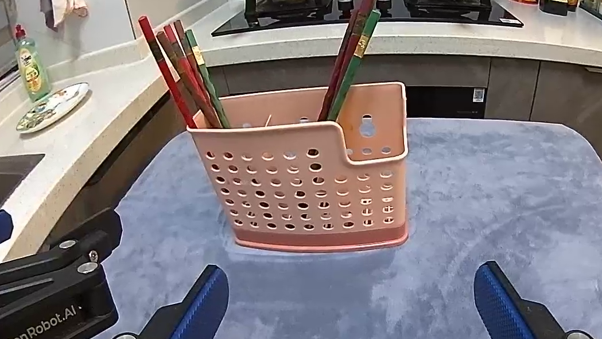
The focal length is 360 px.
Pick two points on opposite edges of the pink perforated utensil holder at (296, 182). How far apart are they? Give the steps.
Physical size ≈ 15.8 cm
Edge pixels: (295, 90), (307, 251)
Size in the image = √((307 − 295)² + (251 − 90)²) = 161 px
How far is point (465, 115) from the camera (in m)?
0.793
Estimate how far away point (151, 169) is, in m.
0.495
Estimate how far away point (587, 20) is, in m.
0.840
